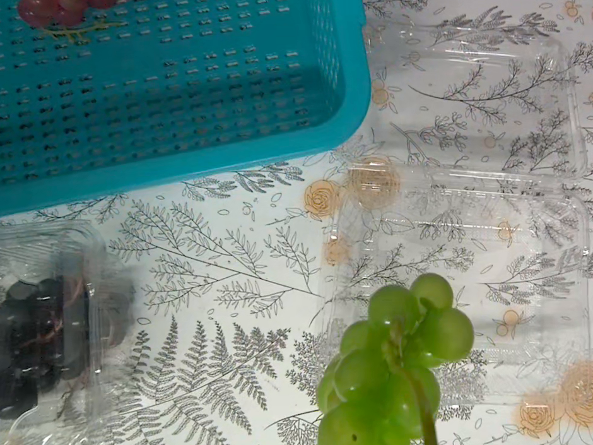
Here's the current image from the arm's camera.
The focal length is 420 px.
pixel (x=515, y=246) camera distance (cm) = 29.4
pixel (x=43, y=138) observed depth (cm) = 38.6
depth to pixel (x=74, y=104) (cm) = 38.6
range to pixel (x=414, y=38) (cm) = 33.8
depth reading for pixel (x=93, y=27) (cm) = 39.2
